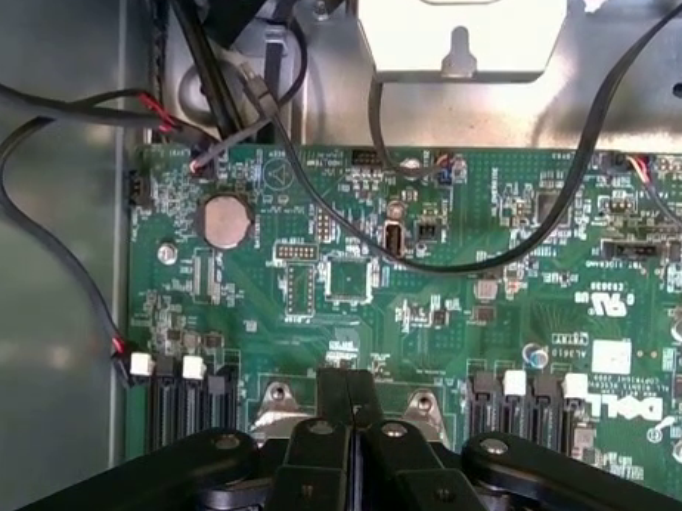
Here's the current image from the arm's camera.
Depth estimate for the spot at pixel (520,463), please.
Close to 4.0 inches.
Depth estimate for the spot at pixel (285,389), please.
Close to 9.0 inches.
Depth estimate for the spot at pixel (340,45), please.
Close to 9.2 inches.
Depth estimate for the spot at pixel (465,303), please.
Close to 8.7 inches.
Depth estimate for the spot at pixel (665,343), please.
Close to 8.6 inches.
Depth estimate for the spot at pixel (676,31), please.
Close to 8.8 inches.
